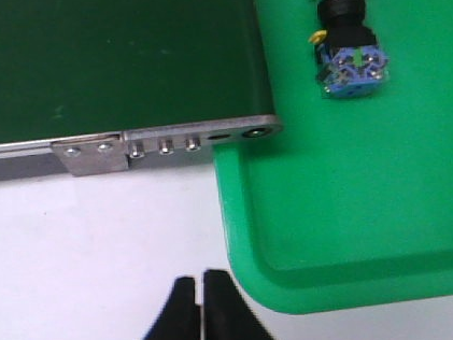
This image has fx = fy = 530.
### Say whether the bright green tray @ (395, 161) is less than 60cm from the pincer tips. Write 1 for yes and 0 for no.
1

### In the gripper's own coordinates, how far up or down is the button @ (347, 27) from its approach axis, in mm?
In the gripper's own frame, the vertical correction needed to align with the button @ (347, 27) is 39mm up.

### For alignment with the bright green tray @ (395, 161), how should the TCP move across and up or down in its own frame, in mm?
The sideways and vertical offset from the gripper's axis to the bright green tray @ (395, 161) is 118mm to the right and 41mm down.

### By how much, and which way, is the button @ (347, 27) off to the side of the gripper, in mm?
The sideways correction needed to align the end effector with the button @ (347, 27) is 84mm to the right.

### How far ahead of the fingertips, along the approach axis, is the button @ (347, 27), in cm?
Counting only the direction the gripper points, the button @ (347, 27) is ahead of the jaw tips by 23.0cm.

